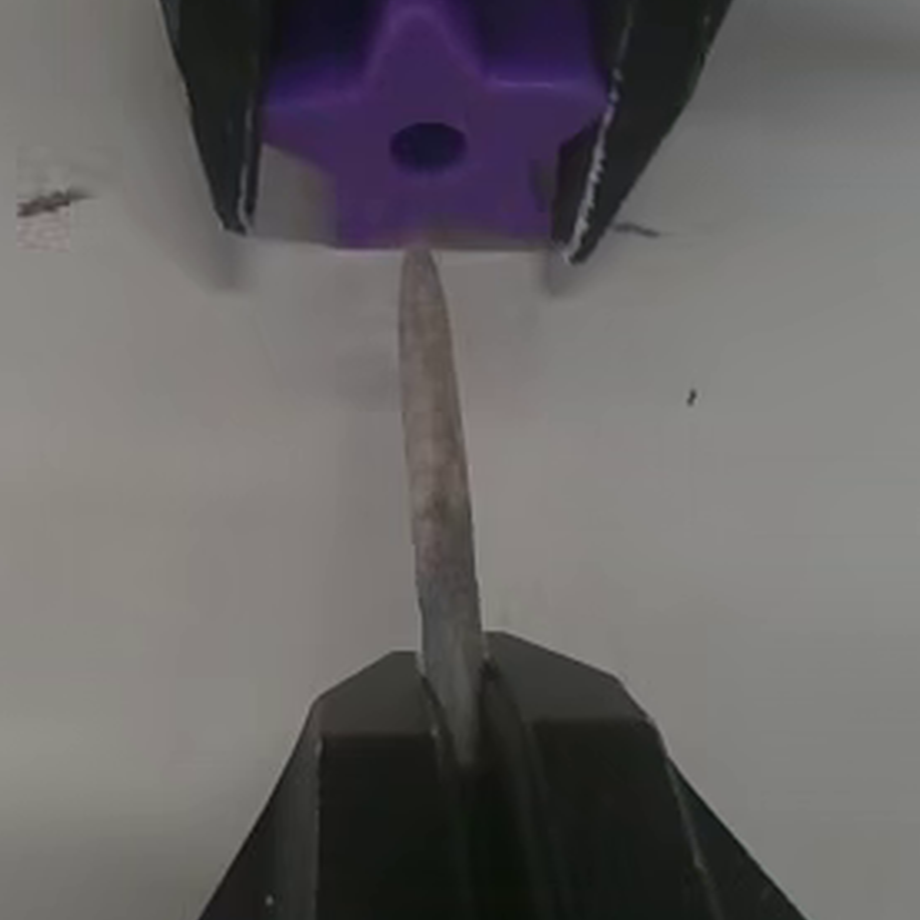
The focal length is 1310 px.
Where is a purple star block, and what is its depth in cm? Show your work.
Location: (436, 74)
Opposite edges: (280, 23), (589, 23)
Size in the image = 589 - 280 = 309 px
Physical size ~ 2.8 cm
Depth = focal length * physical size / size in the image = 1310 * 2.8 / 309 = 11.9 cm
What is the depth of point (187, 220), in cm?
14.1
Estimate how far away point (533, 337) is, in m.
0.134
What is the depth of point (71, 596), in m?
0.123
